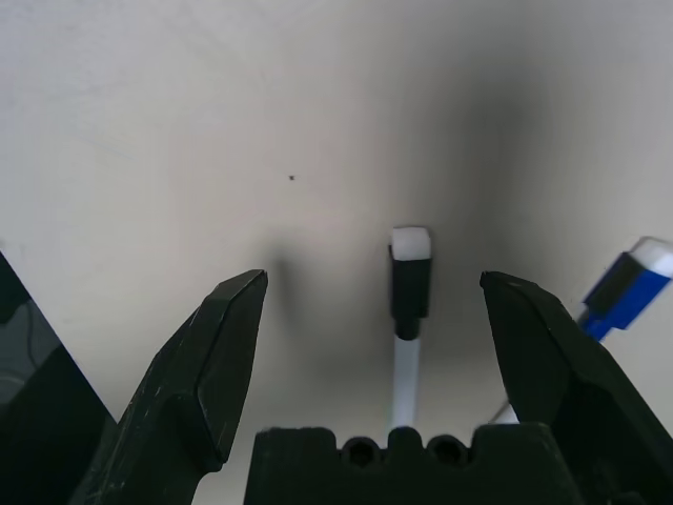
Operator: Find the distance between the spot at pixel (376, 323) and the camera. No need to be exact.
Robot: 16 cm
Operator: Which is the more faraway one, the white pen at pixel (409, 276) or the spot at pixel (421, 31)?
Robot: the white pen at pixel (409, 276)
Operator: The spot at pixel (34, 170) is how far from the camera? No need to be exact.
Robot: 12 cm
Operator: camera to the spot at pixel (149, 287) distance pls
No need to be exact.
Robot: 15 cm
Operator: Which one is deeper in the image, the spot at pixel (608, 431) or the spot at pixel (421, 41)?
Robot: the spot at pixel (421, 41)
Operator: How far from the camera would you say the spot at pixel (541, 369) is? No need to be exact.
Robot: 9 cm
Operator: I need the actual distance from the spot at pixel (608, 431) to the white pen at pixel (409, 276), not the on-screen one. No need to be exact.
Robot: 8 cm
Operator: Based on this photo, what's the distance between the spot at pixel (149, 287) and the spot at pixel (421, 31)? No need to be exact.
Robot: 12 cm
